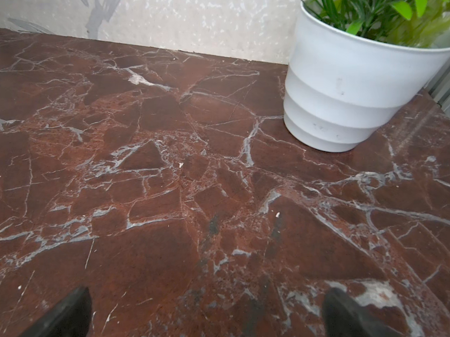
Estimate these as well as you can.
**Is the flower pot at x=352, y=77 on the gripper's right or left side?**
Right

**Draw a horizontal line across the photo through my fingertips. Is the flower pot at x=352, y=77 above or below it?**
Above

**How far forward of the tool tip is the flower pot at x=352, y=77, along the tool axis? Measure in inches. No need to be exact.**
~5 in

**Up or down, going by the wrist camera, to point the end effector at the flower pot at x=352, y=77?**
Up

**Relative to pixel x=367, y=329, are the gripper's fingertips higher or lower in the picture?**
Higher

